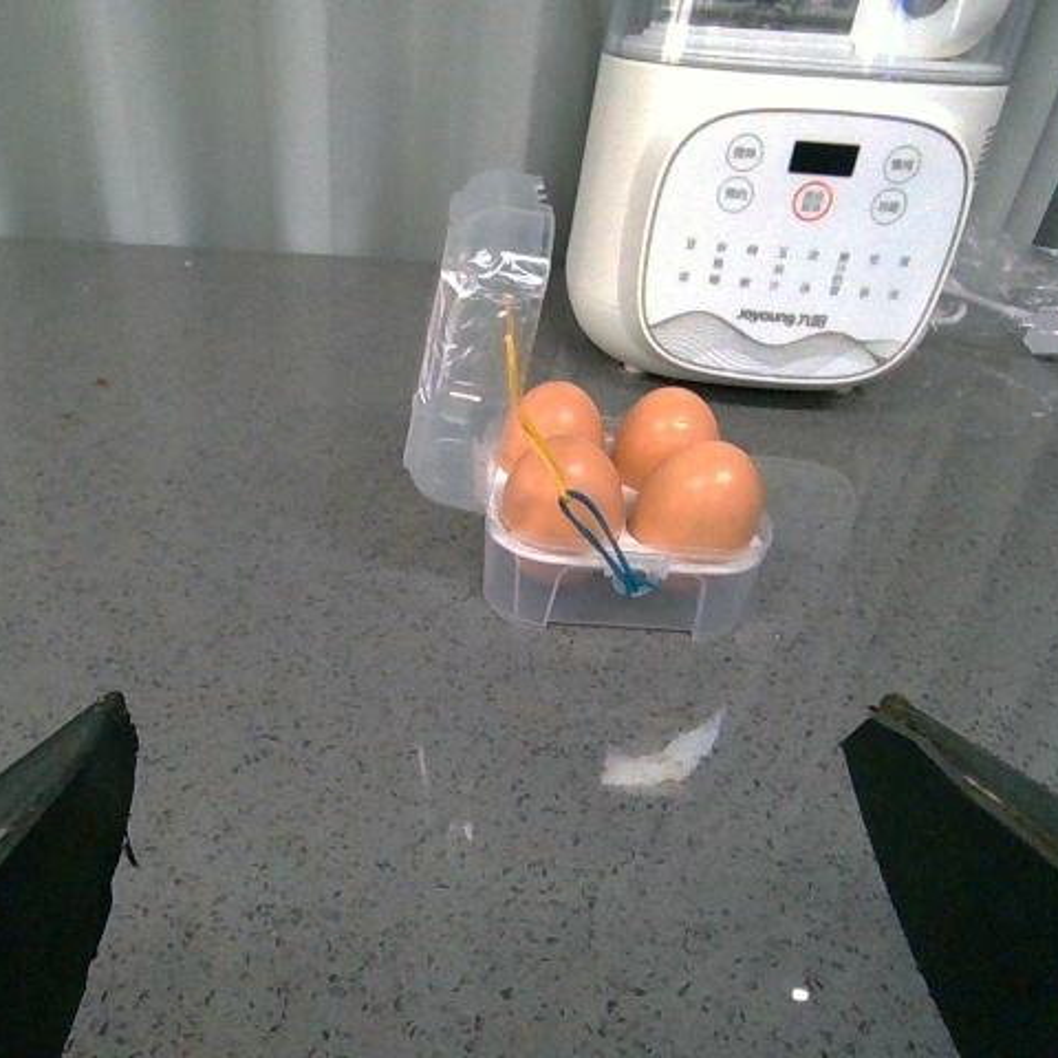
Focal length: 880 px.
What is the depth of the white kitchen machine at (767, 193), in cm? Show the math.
Actual span ≈ 19.9 cm
Edge pixels: (578, 193), (970, 193)
Span in pixels = 970 − 578 = 392 px
Distance = focal length × actual span ÷ span in pixels = 880 × 19.9 ÷ 392 = 44.7 cm
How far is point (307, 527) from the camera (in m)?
0.37
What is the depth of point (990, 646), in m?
0.32
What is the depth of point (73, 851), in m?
0.08
